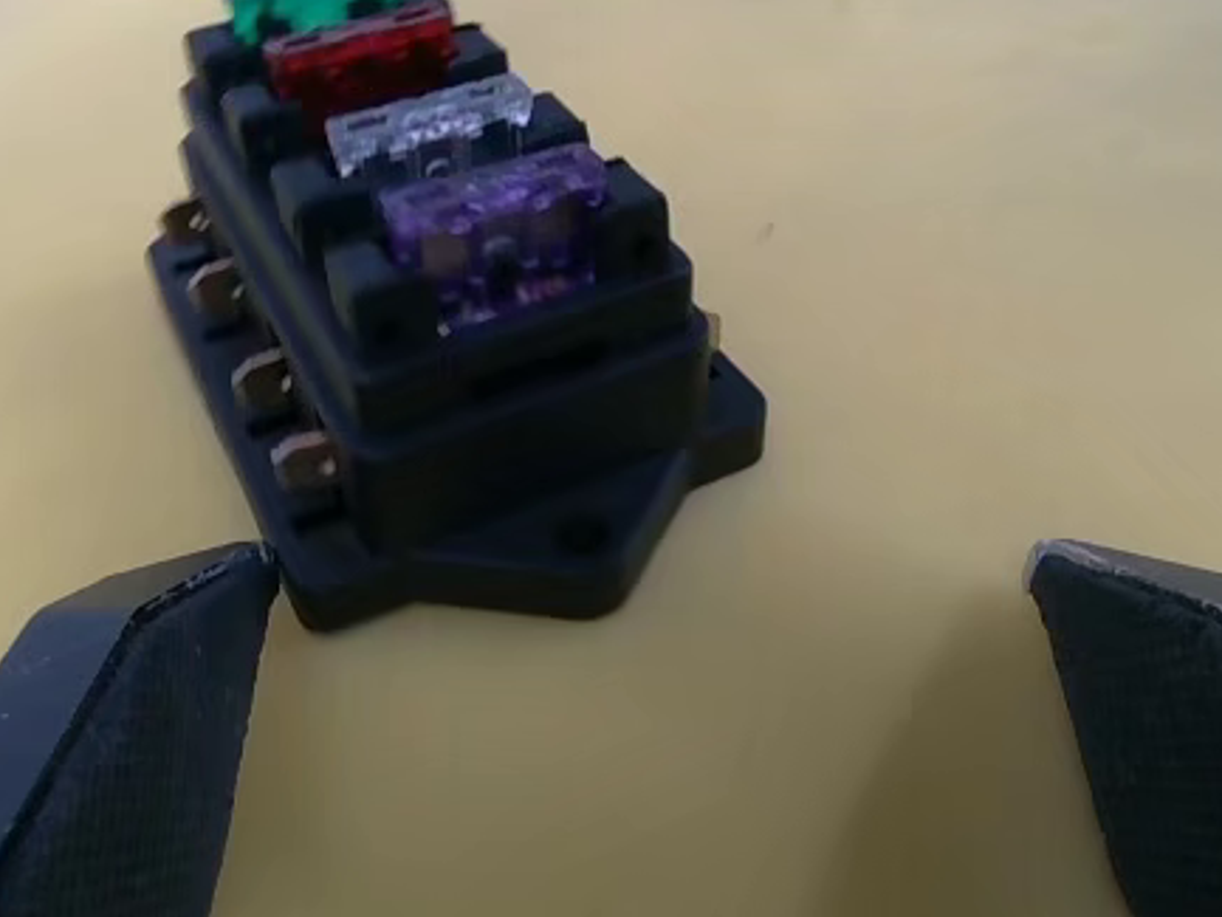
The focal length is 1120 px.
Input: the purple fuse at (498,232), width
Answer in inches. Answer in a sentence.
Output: In reality, the purple fuse at (498,232) is 0.5 inches wide.
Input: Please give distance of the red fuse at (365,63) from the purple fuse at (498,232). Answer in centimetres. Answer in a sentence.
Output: The red fuse at (365,63) and the purple fuse at (498,232) sit about 3.3 centimetres from each other.
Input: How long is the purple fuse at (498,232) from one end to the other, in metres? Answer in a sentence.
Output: In real life, the purple fuse at (498,232) is about 0.018 metres long.
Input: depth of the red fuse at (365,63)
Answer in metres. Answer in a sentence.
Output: The red fuse at (365,63) lies at roughly 0.118 metres from the camera.
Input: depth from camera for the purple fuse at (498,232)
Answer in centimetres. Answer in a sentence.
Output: The purple fuse at (498,232) sits 9.8 centimetres from the camera.
